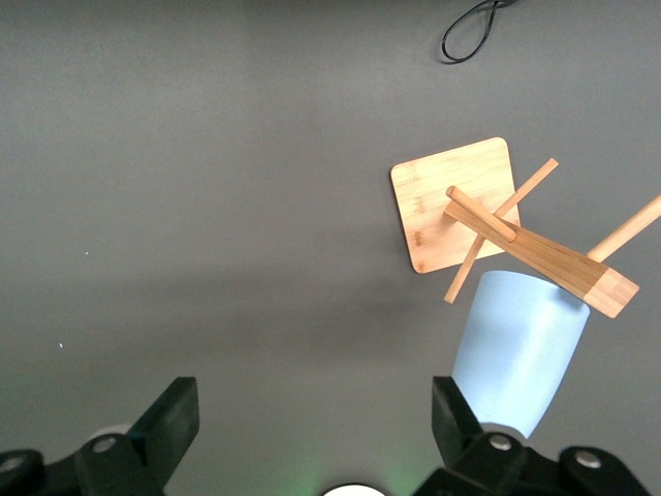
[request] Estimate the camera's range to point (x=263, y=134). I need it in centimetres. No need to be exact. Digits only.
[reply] 54
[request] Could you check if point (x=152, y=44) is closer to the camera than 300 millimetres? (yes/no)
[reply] No
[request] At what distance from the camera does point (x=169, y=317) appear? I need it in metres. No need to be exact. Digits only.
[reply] 0.61
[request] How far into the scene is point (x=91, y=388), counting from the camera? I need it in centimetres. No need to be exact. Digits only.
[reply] 64
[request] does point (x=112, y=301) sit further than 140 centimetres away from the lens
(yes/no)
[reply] No
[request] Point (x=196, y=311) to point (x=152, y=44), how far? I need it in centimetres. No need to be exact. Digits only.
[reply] 37
